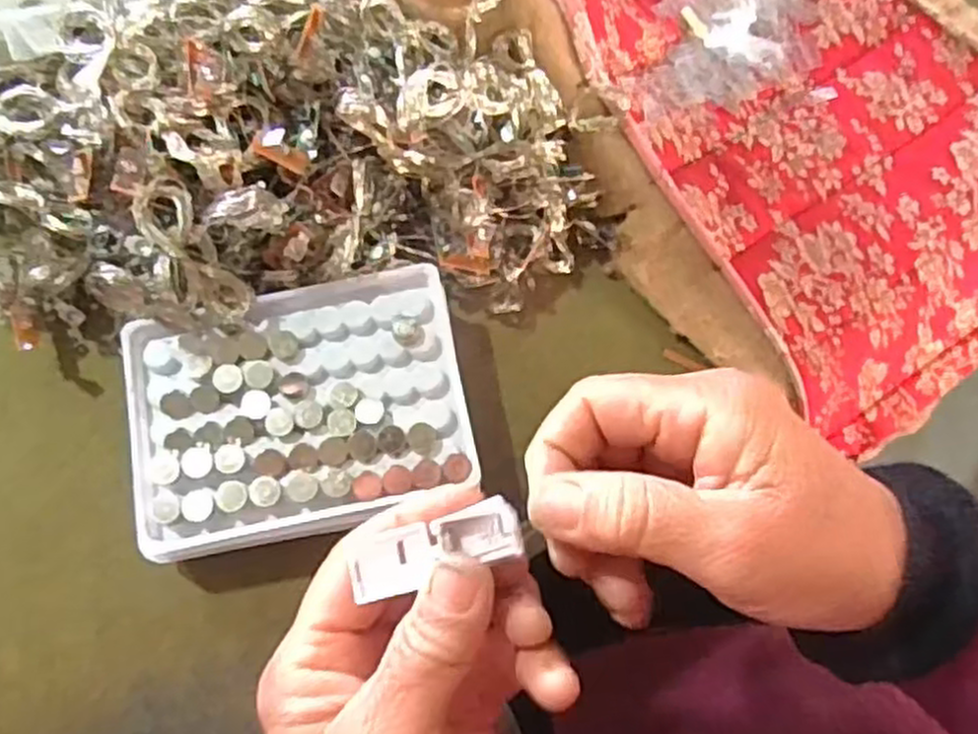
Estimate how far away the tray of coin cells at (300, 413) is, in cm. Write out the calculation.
Endpoints: (129, 454), (463, 386)
True span ~ 14.0 cm
Apparent span = sqrt((463 - 129)**2 + (454 - 386)**2) = 341 px
Focal length ~ 790 px
Distance = focal length * true span / apparent span = 790 * 14.0 / 341 = 32.4 cm
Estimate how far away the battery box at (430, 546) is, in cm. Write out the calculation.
Endpoints: (350, 579), (520, 524)
True span ~ 5.7 cm
Apparent span = sqrt((520 - 350)**2 + (579 - 524)**2) = 179 px
Distance = focal length * true span / apparent span = 790 * 5.7 / 179 = 25.2 cm
